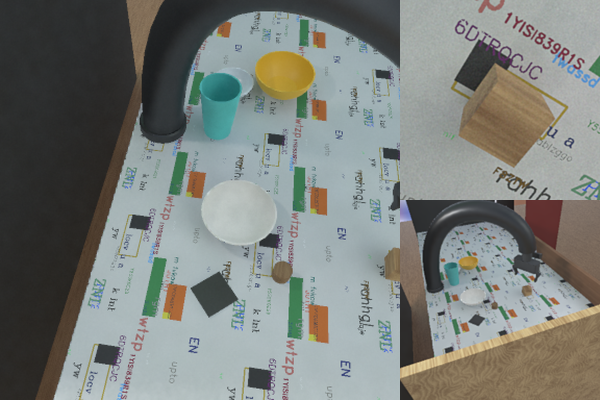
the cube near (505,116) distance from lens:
5.6 inches
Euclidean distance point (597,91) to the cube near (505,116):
3.0 inches
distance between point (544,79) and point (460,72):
2.2 inches
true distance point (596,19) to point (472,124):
3.9 inches
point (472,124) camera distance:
5.7 inches
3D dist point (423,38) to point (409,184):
4.4 inches
